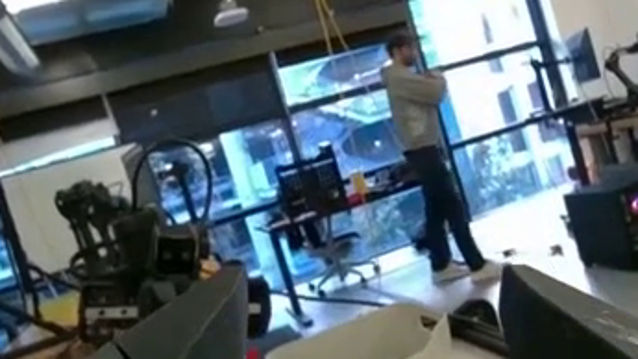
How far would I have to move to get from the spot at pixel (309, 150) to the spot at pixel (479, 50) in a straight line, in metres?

Close to 1.69 meters.

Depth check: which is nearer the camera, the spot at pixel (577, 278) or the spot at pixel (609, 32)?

Looks like the spot at pixel (577, 278).

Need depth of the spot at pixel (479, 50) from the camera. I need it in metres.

5.15 meters or so.

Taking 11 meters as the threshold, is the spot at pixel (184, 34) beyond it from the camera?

nope

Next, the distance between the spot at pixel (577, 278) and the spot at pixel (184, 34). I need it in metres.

Roughly 3.41 meters in a straight line.

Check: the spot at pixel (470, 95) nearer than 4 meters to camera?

nope

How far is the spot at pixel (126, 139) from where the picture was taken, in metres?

The depth is 4.76 meters.

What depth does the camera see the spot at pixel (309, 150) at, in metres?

It's roughly 4.96 meters from the lens.

